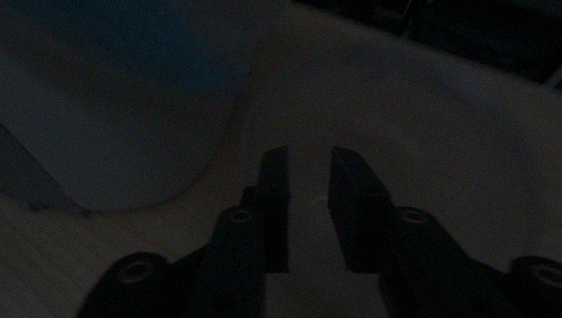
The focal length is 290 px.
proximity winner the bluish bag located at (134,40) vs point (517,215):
The bluish bag located at (134,40)
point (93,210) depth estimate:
6.6 in
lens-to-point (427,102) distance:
10.7 in
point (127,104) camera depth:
4.5 in
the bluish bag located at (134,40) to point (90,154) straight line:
2.7 in
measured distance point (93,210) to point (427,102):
11.1 in
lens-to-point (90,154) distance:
5.0 in
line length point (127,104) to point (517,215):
9.6 in
